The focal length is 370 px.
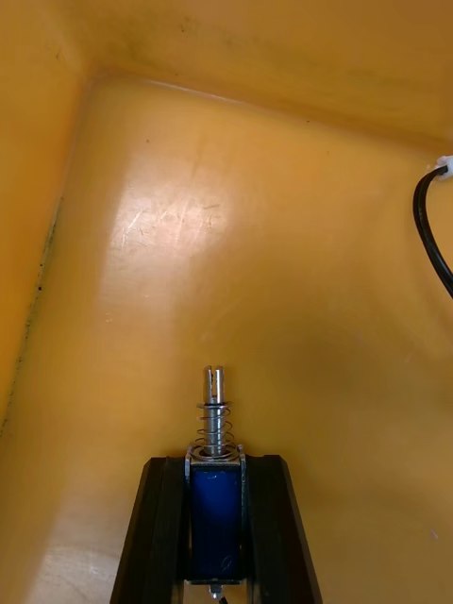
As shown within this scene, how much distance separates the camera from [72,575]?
108 millimetres

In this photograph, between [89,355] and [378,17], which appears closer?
[378,17]

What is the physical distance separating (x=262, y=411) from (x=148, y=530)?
0.04m

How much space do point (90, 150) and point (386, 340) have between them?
0.336 ft

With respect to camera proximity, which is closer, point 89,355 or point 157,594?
point 157,594

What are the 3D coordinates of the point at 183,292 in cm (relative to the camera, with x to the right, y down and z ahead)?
(-1.0, 0.0, 10.8)

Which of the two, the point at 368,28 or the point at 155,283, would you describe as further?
the point at 155,283

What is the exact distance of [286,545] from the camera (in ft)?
0.24

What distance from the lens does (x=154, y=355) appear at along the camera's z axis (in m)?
0.11

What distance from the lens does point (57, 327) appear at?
4.26 inches

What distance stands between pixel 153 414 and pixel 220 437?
2.1 cm

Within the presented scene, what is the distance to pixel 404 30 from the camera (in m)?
0.07

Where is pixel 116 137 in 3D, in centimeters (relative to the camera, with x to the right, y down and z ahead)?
(-3.0, -4.6, 10.8)

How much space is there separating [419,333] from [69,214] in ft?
0.35

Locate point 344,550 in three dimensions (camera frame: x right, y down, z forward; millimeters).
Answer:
(37, 74, 106)

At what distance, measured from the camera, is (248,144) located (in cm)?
10.7

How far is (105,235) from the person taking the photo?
0.11 m

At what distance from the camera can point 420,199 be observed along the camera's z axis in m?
0.10

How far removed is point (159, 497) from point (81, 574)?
49 mm

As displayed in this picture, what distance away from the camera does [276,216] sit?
0.352 ft
